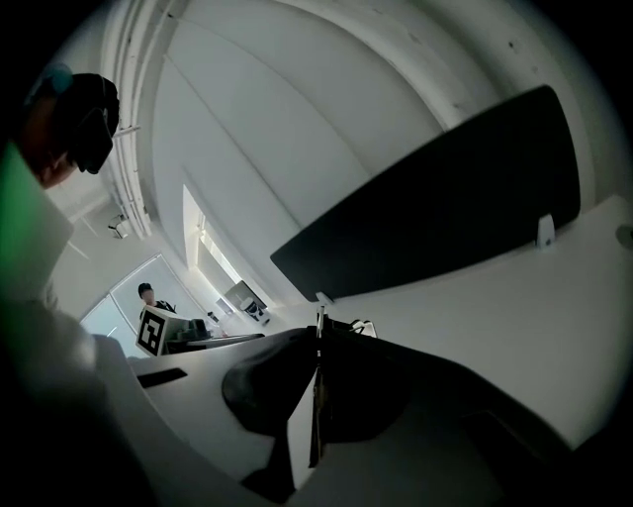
Q1. At what distance from the camera does the spot at pixel column 390, row 314 appear? I need it in inches. A rough figure will do. Tell me briefly.
A1. 12 inches from the camera.

Q2. Is the spot at pixel column 221, row 288 nearer than 50 inches to the camera or not?
A2. no

Q3. How far does the spot at pixel column 329, row 297 lie from the point of view of this shot? I need it in inches. A rough figure will do. Tell me briefly.
A3. Looks like 20 inches.

Q4. Let me know the depth of the spot at pixel column 314, row 265. I need it in inches. A rough figure will do. Answer in a sentence.
A4. The depth is 17 inches.

Q5. The spot at pixel column 329, row 297 from the spot at pixel column 248, row 126, distance? I need it in inches. A rough figure will do. Tell me briefly.
A5. 26 inches or so.

Q6. From where this photo was taken, how far away is the spot at pixel column 235, row 128? I need it in inches. A rough figure will do. Tell me briefly.
A6. 17 inches or so.

Q7. I'd like the distance from the camera to the spot at pixel column 223, row 143. I need it in inches. A rough figure will do. Answer in a sentence.
A7. It's about 19 inches away.

